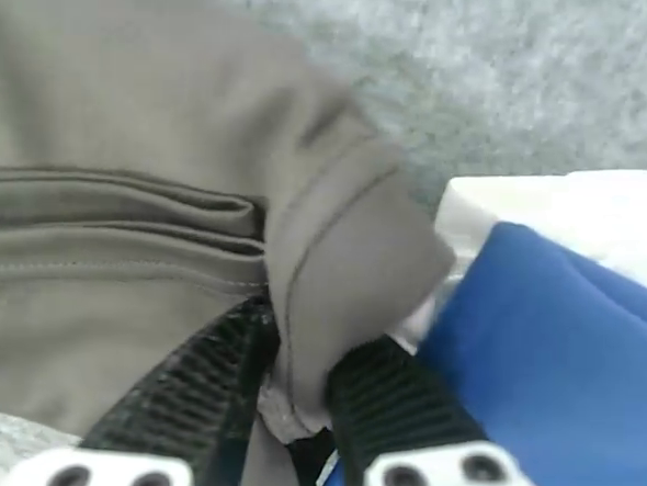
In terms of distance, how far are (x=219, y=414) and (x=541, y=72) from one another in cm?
8.6

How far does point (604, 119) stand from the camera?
3.86 inches

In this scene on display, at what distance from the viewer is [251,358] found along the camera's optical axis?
0.347 ft

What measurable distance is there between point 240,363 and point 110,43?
6.8 centimetres

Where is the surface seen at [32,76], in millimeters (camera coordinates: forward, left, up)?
(101, 59, 34)

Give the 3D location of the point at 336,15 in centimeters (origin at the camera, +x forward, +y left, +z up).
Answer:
(9.2, -0.2, 4.2)

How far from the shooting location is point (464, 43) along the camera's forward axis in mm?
93

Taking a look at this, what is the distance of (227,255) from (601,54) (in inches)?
3.38

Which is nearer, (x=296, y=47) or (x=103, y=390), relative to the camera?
(x=296, y=47)

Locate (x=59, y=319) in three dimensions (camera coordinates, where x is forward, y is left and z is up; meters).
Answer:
(0.130, 0.069, -0.020)

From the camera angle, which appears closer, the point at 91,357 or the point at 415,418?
the point at 415,418

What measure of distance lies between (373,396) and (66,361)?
0.297 ft

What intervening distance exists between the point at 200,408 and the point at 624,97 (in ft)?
0.322

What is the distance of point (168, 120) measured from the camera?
0.103 metres

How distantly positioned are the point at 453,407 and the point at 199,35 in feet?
0.274

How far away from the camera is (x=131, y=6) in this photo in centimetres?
9.2

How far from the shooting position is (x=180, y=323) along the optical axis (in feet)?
0.423

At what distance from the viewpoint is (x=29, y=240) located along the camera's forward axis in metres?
0.118

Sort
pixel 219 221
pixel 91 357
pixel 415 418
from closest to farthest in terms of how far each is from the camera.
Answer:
pixel 415 418, pixel 219 221, pixel 91 357

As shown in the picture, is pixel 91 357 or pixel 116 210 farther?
pixel 91 357

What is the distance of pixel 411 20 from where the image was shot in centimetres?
9.1

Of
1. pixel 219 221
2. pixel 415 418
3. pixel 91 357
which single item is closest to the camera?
pixel 415 418

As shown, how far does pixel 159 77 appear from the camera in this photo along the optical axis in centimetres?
9.9
